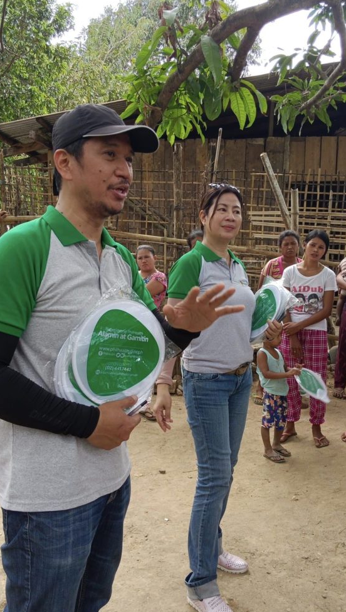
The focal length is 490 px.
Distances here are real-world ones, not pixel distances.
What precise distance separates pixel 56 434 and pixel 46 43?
1208 cm

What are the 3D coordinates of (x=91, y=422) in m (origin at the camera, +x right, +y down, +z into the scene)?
(-0.20, 0.29, 1.22)

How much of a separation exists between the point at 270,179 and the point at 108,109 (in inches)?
186

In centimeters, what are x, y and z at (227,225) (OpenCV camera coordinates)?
(24, -36, 223)

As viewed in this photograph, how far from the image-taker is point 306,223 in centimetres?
749

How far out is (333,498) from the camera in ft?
11.2

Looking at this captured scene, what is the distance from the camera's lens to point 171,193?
8.03m

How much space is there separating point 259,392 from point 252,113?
136 inches

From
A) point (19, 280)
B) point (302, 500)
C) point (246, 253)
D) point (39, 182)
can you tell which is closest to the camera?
point (19, 280)

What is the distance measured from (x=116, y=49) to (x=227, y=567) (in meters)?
25.9

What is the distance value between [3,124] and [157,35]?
19.5 feet

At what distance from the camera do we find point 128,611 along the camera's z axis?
91.1 inches

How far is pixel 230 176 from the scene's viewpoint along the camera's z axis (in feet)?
26.6

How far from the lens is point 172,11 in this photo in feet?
8.07

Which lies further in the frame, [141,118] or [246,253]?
[246,253]

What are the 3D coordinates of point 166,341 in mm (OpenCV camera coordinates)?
(-22, 115, 1624)

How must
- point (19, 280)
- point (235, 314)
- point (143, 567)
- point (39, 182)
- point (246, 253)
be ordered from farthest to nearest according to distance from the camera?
point (39, 182)
point (246, 253)
point (143, 567)
point (235, 314)
point (19, 280)

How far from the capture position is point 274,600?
2.38 metres

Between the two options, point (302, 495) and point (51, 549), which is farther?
point (302, 495)

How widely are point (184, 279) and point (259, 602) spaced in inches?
62.7

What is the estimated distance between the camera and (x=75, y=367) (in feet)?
4.02

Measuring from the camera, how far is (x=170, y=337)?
161cm

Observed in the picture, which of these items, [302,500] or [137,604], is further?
[302,500]
